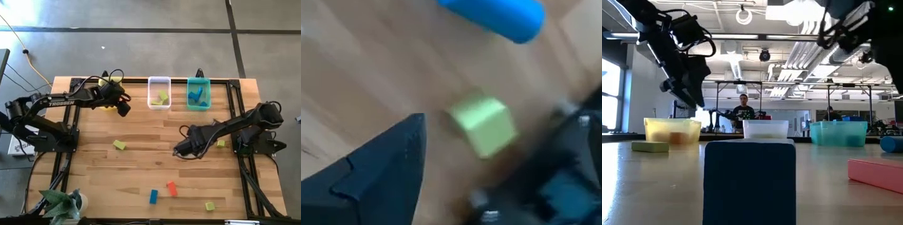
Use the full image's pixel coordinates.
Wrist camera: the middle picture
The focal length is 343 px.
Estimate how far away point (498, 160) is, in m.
0.29
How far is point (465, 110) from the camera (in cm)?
23.8
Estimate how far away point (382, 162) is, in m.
0.07
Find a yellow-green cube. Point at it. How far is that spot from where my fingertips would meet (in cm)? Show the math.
Where the fingertips would meet: pixel (510, 126), depth ~ 10.9 cm
Yellow-green cube: pixel (483, 127), depth ~ 22.4 cm
Ahead = object depth - fingertip depth = 22.4 - 10.9 = 11.5 cm
Right of the fingertips ~ -0.7 cm
Down from the fingertips ~ 2.0 cm
Straight-line distance = sqrt(ahead**2 + right**2 + down**2) = sqrt(11.5**2 + (-0.7)**2 + 2.0**2) = 11.7 cm
